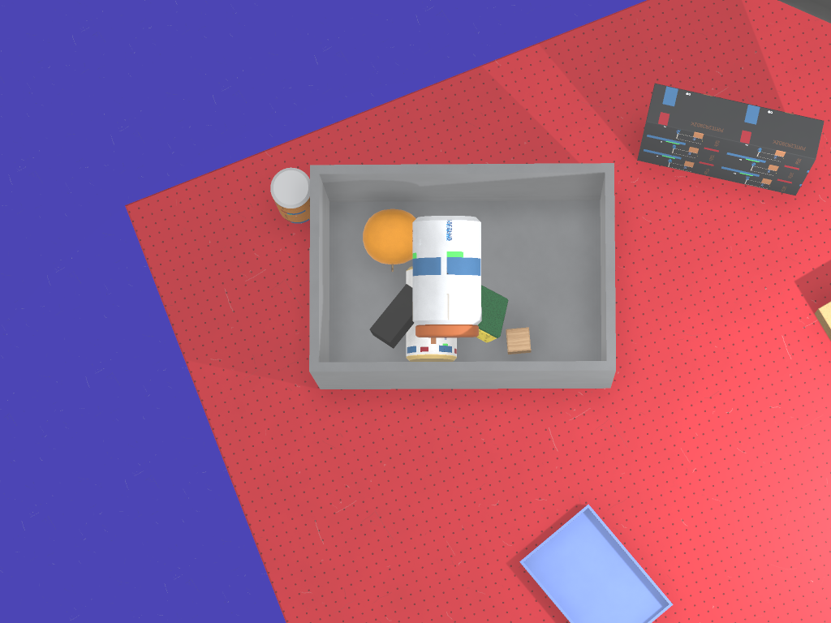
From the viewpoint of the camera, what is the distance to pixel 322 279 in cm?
391.9

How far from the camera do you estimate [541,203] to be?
13.350 ft

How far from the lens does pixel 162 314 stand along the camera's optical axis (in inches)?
196.42

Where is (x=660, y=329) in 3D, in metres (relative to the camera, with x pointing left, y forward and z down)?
(-0.322, 4.046, 0.024)

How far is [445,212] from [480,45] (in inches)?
39.59

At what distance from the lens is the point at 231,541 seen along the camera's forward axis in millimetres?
4939

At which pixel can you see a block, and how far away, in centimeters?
(395, 319), 397.2 centimeters

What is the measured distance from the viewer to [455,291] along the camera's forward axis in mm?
3865

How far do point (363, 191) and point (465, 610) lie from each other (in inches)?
22.03

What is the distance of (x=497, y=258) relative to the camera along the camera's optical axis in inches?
159.91

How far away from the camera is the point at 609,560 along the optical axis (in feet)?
13.147

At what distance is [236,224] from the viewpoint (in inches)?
160.69

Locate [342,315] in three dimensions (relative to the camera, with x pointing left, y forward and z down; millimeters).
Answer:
(95, 4059, 6)

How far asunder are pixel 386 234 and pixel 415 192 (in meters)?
0.067

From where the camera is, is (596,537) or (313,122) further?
(313,122)

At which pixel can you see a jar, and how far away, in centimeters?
[446,276], 386.4 centimeters

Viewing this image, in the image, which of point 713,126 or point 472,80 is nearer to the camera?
point 713,126

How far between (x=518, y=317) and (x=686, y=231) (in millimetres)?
249

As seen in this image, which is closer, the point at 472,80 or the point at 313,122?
the point at 472,80
